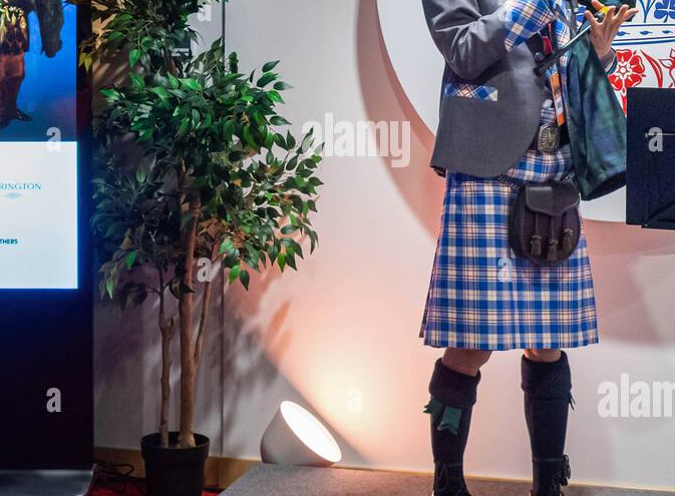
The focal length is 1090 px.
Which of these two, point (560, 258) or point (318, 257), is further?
point (318, 257)

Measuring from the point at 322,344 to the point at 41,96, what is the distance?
127 cm

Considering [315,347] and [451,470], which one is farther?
[315,347]

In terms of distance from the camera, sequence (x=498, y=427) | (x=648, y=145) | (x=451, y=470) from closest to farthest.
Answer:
(x=648, y=145)
(x=451, y=470)
(x=498, y=427)

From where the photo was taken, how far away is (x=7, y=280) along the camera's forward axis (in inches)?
142

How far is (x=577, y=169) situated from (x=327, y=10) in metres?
1.23

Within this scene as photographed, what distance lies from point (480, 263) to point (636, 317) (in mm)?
876

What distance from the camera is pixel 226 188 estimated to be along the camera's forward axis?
11.2ft

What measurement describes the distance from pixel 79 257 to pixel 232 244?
537 millimetres

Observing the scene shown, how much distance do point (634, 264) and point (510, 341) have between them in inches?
33.0

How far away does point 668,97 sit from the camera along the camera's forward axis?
2.58 metres

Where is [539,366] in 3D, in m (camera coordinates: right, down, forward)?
(0.57, 0.33, 3.09)

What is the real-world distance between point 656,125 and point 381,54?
1.33m

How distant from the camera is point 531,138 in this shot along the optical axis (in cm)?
291

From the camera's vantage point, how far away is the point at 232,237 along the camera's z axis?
3.46 m

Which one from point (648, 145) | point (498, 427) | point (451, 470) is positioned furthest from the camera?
point (498, 427)

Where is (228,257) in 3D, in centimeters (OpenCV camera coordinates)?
(-34, 3, 344)

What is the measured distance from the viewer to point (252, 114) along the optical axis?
133 inches

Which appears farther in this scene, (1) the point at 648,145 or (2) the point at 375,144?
(2) the point at 375,144

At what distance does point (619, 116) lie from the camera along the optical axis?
293 centimetres

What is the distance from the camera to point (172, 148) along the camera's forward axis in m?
3.38

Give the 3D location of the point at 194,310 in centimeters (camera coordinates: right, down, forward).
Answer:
(-51, 22, 392)

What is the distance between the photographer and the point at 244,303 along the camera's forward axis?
154 inches
